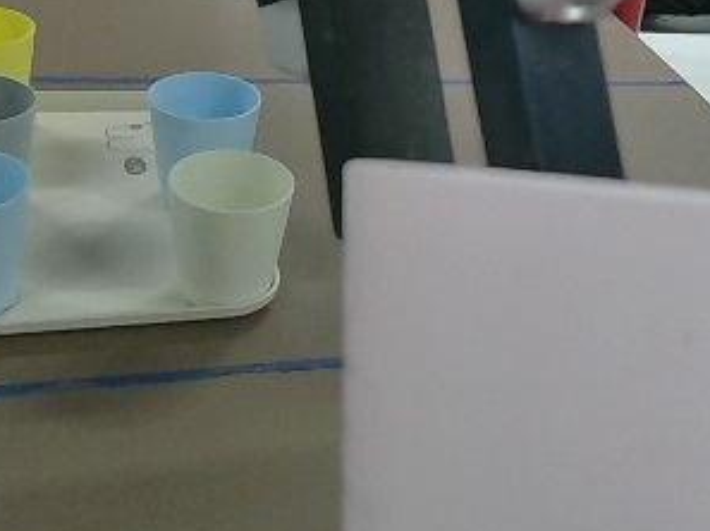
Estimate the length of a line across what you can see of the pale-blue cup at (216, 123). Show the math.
Physical span: about 6.9 cm
Edge pixels: (154, 131), (256, 119)
Span in the image = sqrt((256 - 154)^2 + (131 - 119)^2) = 103 px
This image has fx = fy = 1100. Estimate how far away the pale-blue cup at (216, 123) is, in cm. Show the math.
Distance from the camera = focal length * physical span / span in the image = 1100 * 6.9 / 103 = 73.7 cm
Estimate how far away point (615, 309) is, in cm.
12.7
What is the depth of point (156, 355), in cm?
65.6
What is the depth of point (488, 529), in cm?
13.3
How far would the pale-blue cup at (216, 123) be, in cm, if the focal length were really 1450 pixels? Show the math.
Distance from the camera = focal length * physical span / span in the image = 1450 * 6.9 / 103 = 97.1 cm
